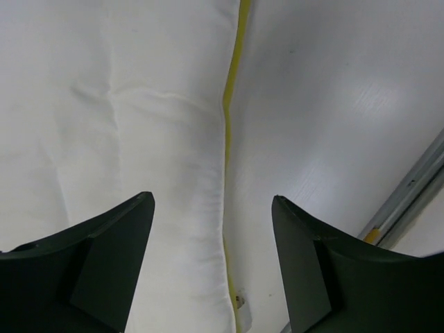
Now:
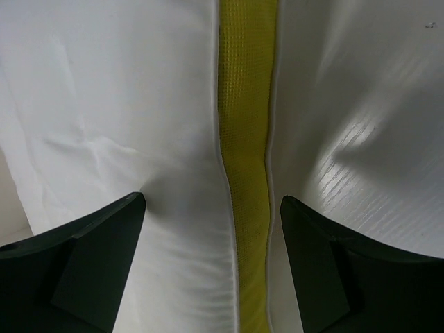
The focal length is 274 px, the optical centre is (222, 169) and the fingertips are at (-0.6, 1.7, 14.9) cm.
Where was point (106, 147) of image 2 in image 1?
[130, 96]
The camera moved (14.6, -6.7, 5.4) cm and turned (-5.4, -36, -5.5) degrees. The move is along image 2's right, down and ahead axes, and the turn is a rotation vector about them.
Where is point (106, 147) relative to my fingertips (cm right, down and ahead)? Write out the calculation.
Match in image 1: (130, 96)
Lens distortion: small
Corrected for the turn = (130, 96) rotated by (5.4, 36, 5.5) degrees = (317, 67)
Shift in x = 317 - 106 = 211 px
Pixels from centre = 317 - 222 = 95 px
Depth = (focal length * move right - pixels from centre * move ahead) / shift = (274 * 14.6 - 95 * 5.4) / 211 = (4000.4 - 513) / 211 = 3487.4 / 211 = 16.5 cm
Right of the camera = (x - centre x) * depth / focal length = (106 - 222) * 16.5 / 274 = -7.0 cm
Down from the camera = (y - centre y) * depth / focal length = (147 - 169) * 16.5 / 274 = -1.3 cm
From the fingertips = (right, down, depth) - fingertips = (-7.0, -1.3, 16.5) - (-0.6, 1.7, 14.9) = (-6.4, -3.0, 1.6) cm
Would the fingertips close on that exact spot? no
